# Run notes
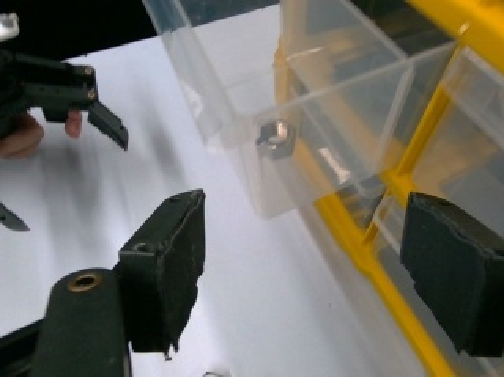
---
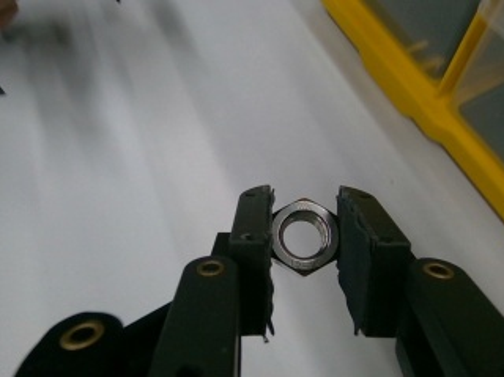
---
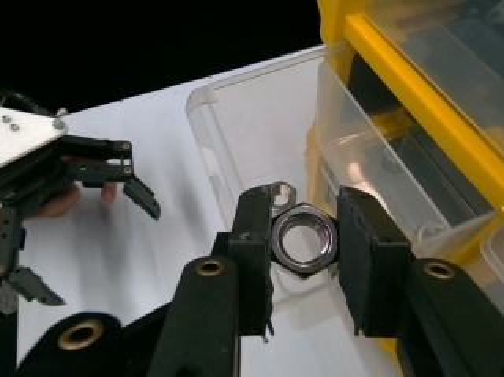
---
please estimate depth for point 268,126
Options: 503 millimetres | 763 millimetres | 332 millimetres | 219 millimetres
219 millimetres
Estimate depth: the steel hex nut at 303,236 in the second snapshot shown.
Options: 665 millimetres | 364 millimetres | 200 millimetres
200 millimetres
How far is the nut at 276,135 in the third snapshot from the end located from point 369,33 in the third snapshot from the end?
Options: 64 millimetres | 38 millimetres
64 millimetres
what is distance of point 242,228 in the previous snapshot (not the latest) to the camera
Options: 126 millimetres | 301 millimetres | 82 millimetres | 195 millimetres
82 millimetres
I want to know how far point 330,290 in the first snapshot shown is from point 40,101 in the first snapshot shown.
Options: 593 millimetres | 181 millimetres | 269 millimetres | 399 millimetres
269 millimetres
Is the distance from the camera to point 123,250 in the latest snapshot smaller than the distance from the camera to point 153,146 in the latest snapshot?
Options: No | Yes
Yes
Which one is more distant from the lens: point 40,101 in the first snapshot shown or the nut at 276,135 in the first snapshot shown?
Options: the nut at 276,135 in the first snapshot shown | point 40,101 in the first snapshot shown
point 40,101 in the first snapshot shown
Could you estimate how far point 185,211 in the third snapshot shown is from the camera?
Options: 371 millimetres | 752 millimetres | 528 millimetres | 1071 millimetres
371 millimetres
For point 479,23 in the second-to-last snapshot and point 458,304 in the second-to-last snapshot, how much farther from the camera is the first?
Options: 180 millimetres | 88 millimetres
88 millimetres
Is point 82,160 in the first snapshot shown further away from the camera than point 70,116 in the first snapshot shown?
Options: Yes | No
Yes
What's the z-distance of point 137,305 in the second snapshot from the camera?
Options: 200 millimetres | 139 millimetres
200 millimetres
